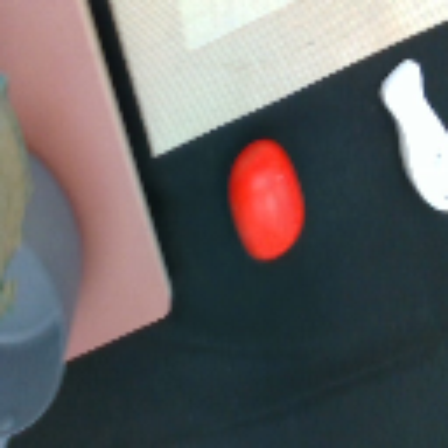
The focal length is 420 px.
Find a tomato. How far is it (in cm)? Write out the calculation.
Position in the image: (267, 201)
Edge pixels: (231, 211), (297, 188)
Span in pixels = sqrt((297 - 231)**2 + (211 - 188)**2) = 70 px
Actual span ~ 5.2 cm
Distance from the camera = focal length * actual span / span in pixels = 420 * 5.2 / 70 = 31.2 cm
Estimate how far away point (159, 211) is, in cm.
36.2
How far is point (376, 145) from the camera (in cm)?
33.3
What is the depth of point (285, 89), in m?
0.320
